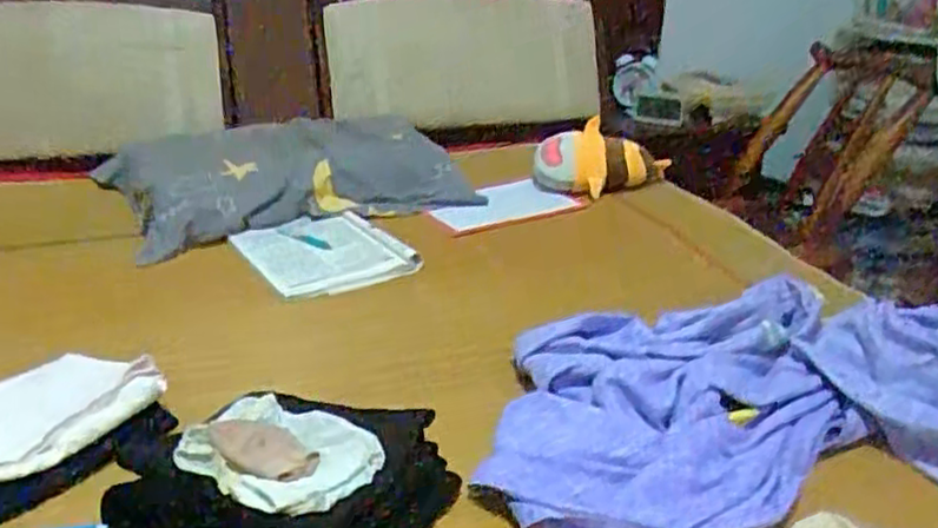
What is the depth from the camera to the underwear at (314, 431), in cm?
73.8
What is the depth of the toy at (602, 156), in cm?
164.2
